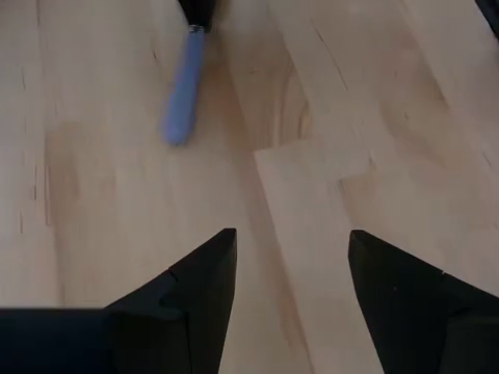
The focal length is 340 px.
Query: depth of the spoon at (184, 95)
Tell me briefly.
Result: It's roughly 22.8 cm from the lens.
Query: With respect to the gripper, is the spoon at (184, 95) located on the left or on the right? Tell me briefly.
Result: Easy: left.
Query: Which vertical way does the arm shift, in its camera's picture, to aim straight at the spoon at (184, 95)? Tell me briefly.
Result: Shift up.
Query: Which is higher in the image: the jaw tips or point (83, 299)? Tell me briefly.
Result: The jaw tips are higher in the image.
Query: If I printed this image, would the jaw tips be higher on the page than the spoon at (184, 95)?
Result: No.
